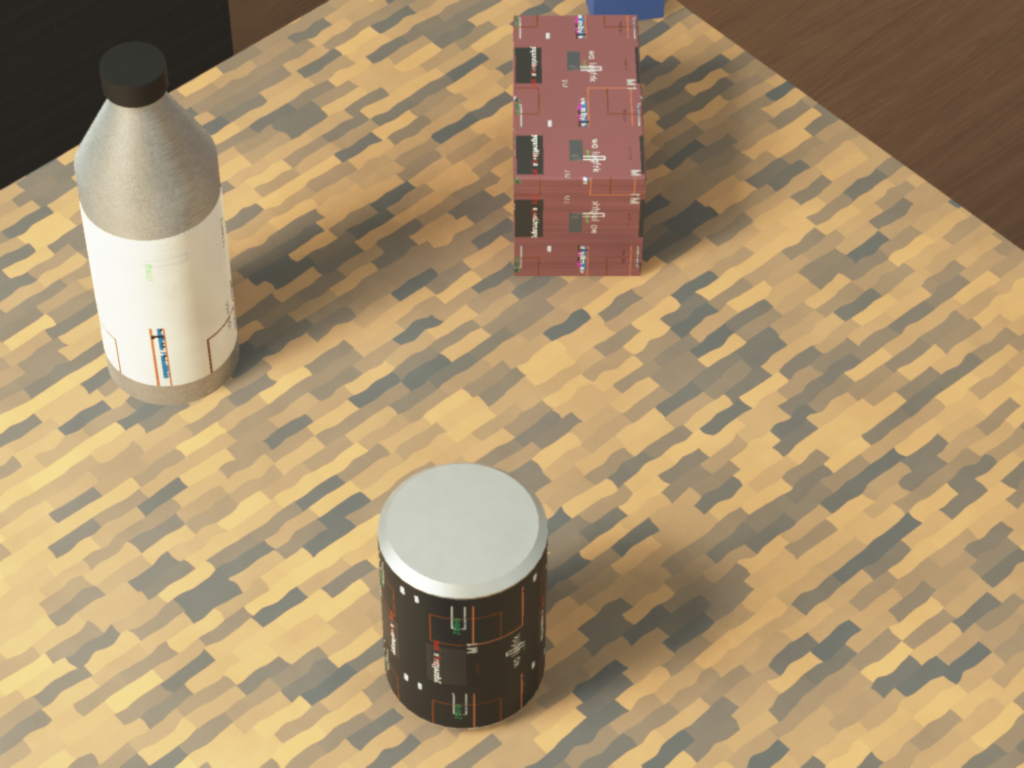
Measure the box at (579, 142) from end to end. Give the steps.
Actual size ≈ 14.1 cm
Edge pixels: (579, 15), (579, 275)
Apparent size = 275 - 15 = 260 px
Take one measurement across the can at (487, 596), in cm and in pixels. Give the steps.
Actual size ≈ 7.2 cm
Edge pixels: (381, 596), (546, 596)
Apparent size = 546 - 381 = 165 px
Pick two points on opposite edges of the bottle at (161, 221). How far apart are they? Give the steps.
Actual size ≈ 6.5 cm
Edge pixels: (85, 233), (223, 213)
Apparent size = √((223 - 85)² + (233 - 213)²) = 139 px
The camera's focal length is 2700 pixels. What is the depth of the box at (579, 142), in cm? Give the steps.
Distance from the camera = focal length · actual size / apparent size = 2700 · 14.1 / 260 = 146.4 cm
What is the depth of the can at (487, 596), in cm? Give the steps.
Distance from the camera = focal length · actual size / apparent size = 2700 · 7.2 / 165 = 117.8 cm
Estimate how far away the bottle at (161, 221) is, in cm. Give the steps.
Distance from the camera = focal length · actual size / apparent size = 2700 · 6.5 / 139 = 126.3 cm
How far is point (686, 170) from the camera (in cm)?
146.1
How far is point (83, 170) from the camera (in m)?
1.254
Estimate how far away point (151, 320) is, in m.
1.303
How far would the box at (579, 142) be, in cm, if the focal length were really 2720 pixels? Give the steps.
Distance from the camera = focal length · actual size / apparent size = 2720 · 14.1 / 260 = 147.5 cm
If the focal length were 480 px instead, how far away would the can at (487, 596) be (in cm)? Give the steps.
Distance from the camera = focal length · actual size / apparent size = 480 · 7.2 / 165 = 20.9 cm
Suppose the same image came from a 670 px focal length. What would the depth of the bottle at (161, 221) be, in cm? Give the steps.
Distance from the camera = focal length · actual size / apparent size = 670 · 6.5 / 139 = 31.3 cm
